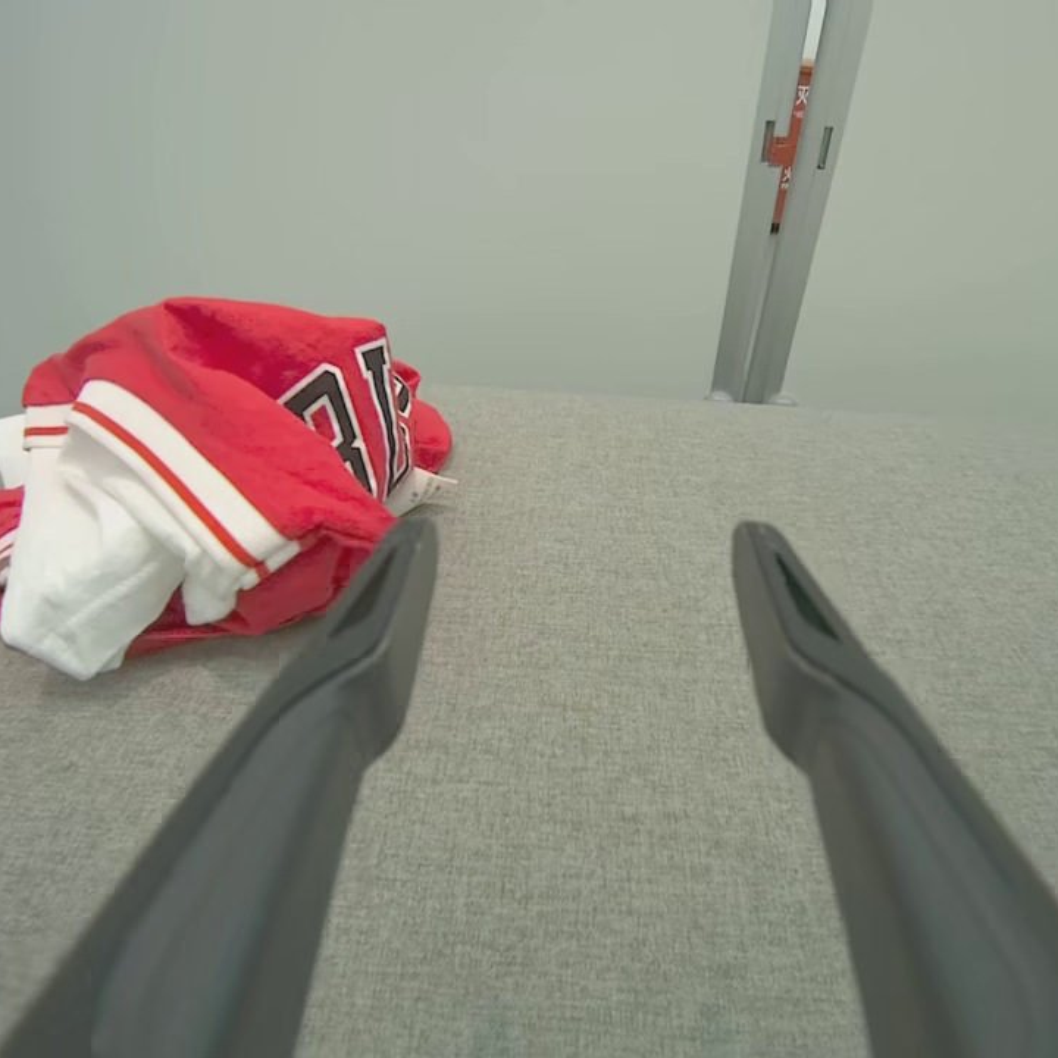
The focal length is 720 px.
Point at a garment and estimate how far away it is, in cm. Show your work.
Position in the image: (231, 438)
Opposite edges: (159, 304), (244, 633)
Span in the image = sqrt((244 - 159)^2 + (633 - 304)^2) = 340 px
True span: about 10.9 cm
Distance = focal length * true span / span in the image = 720 * 10.9 / 340 = 23.1 cm
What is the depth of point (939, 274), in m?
0.695
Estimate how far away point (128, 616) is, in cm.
22.2
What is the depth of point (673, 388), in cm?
76.7
